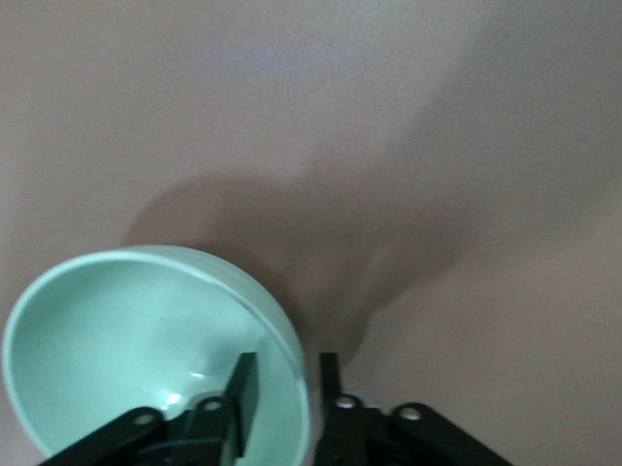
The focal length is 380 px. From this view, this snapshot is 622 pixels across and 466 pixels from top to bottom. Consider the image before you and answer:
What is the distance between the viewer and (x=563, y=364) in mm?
196

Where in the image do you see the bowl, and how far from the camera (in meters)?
(146, 340), 0.188 meters

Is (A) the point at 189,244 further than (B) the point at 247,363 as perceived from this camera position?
Yes

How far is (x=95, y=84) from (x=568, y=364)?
0.27 metres

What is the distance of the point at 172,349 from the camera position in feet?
0.63

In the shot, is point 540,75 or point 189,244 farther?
point 189,244

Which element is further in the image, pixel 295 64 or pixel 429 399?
pixel 429 399

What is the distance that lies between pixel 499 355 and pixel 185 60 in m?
0.21

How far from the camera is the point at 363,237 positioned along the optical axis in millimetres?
185

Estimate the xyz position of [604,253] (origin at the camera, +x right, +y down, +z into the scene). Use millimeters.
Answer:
(138, 9, 177)

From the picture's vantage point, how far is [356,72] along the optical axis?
163 millimetres

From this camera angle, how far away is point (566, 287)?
18.3cm

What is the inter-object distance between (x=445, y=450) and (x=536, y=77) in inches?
5.88

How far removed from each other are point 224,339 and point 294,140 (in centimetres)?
10.5

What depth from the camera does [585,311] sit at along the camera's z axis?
18.6cm

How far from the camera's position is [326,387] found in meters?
0.13

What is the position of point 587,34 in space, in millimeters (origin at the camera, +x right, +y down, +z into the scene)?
(111, -81, 151)

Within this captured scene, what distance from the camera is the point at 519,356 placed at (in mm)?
197
